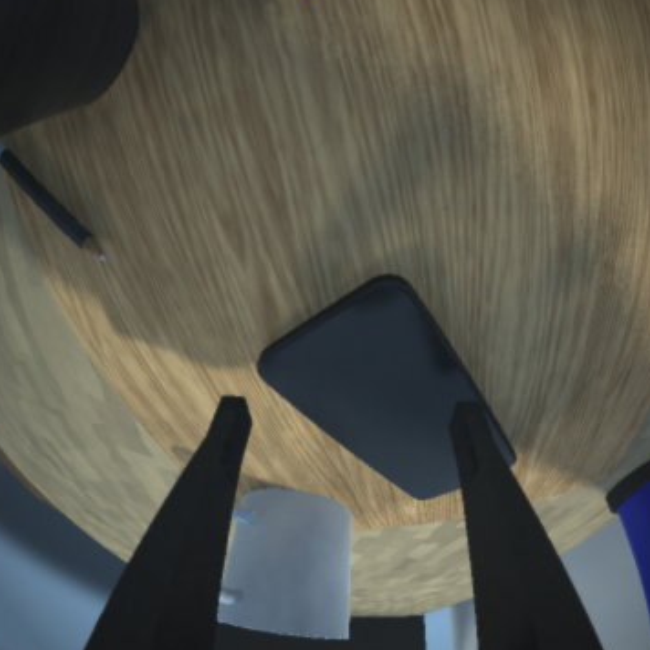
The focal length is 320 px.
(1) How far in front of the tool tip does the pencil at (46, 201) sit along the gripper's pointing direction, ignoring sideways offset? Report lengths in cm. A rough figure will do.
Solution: 2
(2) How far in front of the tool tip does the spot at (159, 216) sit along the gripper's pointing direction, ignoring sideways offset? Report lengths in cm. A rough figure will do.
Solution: 3
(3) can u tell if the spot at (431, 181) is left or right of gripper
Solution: right
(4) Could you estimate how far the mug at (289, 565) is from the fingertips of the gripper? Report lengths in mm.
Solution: 123
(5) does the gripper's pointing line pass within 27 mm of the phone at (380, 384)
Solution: Yes
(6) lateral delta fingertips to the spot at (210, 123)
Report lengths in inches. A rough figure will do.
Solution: 2 left
